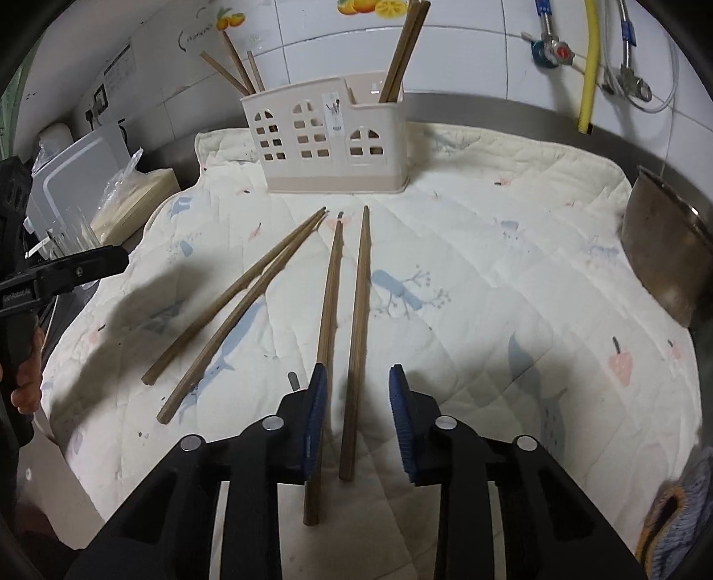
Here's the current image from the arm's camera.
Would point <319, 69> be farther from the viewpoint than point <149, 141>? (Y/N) N
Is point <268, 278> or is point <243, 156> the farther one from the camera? point <243, 156>
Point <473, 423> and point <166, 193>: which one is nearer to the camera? point <473, 423>
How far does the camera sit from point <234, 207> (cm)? 32.9 cm
